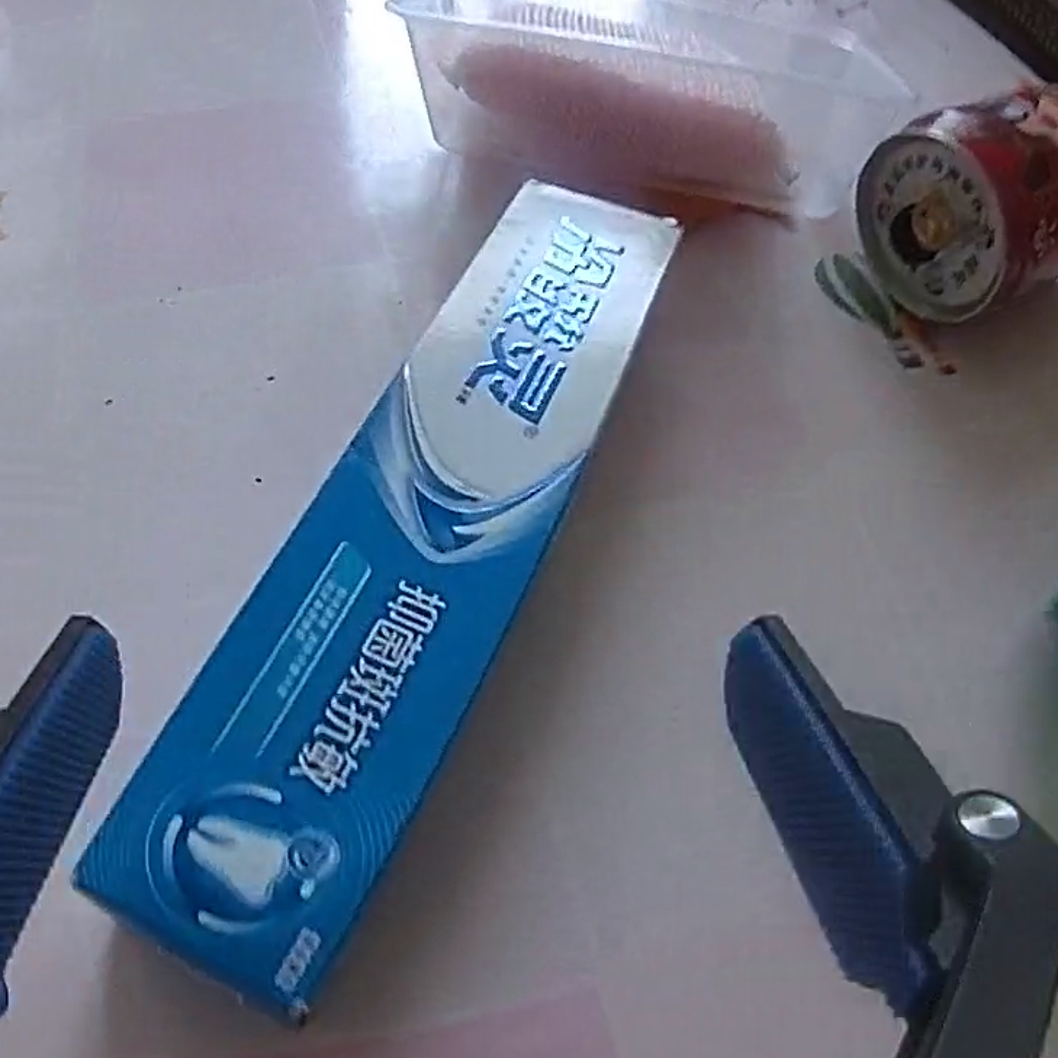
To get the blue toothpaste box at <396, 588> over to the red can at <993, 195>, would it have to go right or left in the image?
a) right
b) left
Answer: a
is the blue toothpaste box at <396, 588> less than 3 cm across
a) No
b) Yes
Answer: a
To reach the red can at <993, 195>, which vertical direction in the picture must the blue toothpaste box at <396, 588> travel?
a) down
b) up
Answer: b
